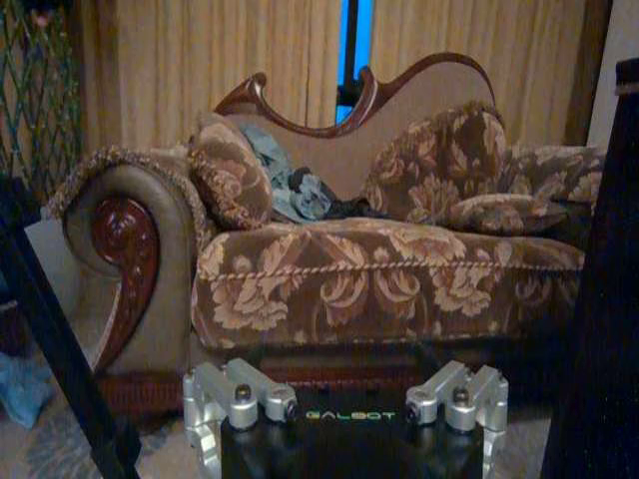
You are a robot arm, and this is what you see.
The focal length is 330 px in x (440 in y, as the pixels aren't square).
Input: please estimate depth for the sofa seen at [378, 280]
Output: around 89cm
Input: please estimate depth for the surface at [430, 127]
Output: around 159cm
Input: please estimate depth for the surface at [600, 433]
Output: around 64cm
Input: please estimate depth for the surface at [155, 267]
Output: around 85cm
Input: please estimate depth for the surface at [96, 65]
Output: around 197cm
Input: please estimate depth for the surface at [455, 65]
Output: around 186cm
